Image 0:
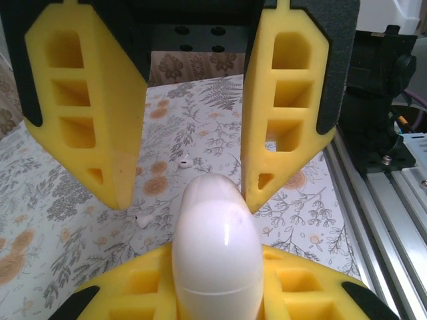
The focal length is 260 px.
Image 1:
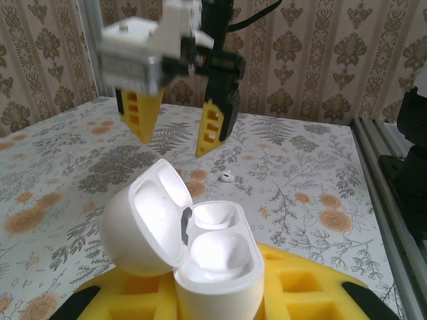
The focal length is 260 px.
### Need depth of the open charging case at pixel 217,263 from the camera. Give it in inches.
2.5 in

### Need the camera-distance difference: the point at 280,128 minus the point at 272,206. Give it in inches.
9.1 in

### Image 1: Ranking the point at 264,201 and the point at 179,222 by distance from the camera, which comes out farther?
The point at 264,201

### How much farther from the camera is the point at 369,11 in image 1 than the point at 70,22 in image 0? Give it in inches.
18.8 in

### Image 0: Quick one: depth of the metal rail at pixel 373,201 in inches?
12.6 in

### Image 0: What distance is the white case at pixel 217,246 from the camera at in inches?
2.2 in

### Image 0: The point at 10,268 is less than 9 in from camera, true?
No

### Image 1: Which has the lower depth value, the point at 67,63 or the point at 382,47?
The point at 382,47

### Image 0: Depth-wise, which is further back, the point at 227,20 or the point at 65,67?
The point at 227,20

